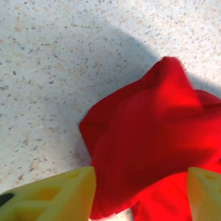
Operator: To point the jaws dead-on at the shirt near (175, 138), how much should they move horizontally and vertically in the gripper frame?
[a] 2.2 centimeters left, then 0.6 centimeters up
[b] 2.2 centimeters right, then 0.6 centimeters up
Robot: b
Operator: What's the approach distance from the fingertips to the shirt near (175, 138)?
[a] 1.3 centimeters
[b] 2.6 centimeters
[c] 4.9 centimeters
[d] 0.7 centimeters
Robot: b
